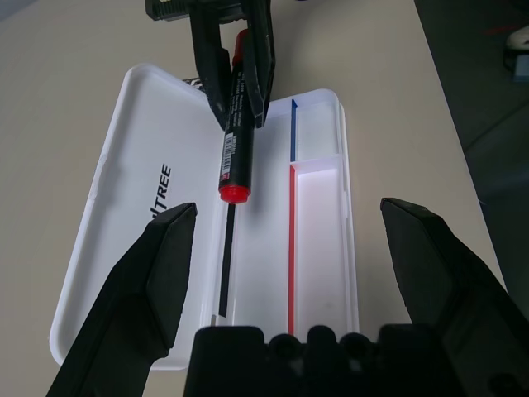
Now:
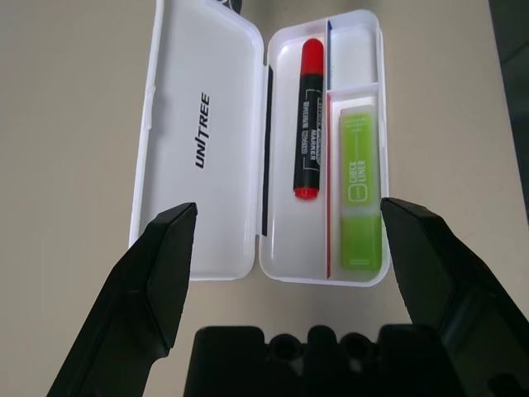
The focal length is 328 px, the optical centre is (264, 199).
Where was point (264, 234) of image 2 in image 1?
[223, 315]
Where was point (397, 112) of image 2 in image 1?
[361, 182]
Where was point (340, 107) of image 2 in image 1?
[305, 180]
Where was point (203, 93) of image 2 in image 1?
[164, 165]
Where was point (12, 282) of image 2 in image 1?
out of view
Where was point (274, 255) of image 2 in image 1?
hidden
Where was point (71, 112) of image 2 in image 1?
[46, 185]
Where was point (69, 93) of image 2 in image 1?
[48, 167]
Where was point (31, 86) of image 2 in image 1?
[14, 161]
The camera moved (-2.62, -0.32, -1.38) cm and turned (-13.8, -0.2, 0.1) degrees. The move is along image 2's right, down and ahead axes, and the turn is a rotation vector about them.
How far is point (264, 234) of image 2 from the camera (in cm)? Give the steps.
Match in image 1: (223, 315)
Lens distortion: small
With the camera's turn undone = (223, 315) rotated by (13.8, 0.2, -0.1) degrees = (226, 232)
Disparity in x = 226 - 264 = -38 px
Pixels from centre = 226 - 264 = -38 px
Depth = (focal length * move right - pixels from centre * move ahead) / disparity = (328 * (-2.62) - (-38) * (-1.38)) / (-38) = (-859.36 - 52.44) / (-38) = -911.8 / (-38) = 24.0 cm
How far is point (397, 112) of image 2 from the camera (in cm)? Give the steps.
Match in image 1: (361, 182)
Lens distortion: small
With the camera's turn undone = (361, 182) rotated by (13.8, 0.2, -0.1) degrees = (366, 100)
Disparity in x = 366 - 397 = -31 px
Pixels from centre = 366 - 264 = 102 px
Depth = (focal length * move right - pixels from centre * move ahead) / disparity = (328 * (-2.62) - 102 * (-1.38)) / (-31) = (-859.36 - (-140.76)) / (-31) = -718.6 / (-31) = 23.2 cm
